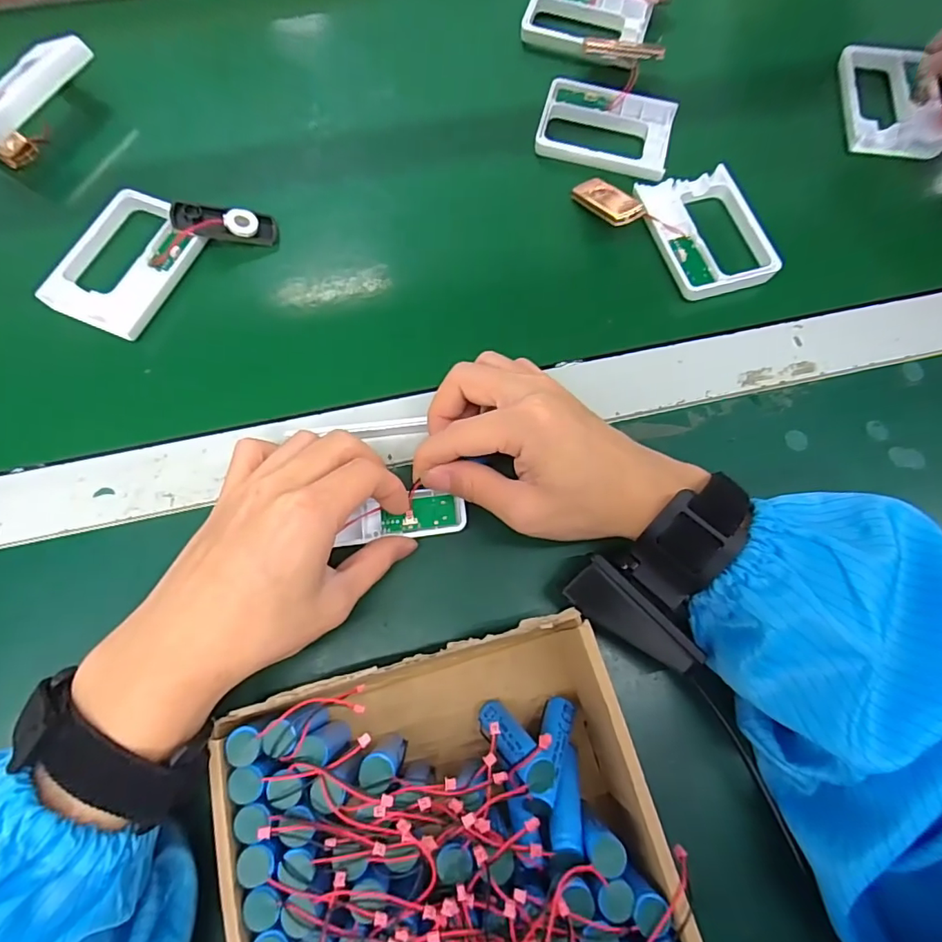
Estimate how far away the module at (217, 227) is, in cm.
34.9
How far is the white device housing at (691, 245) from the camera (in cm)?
36.0
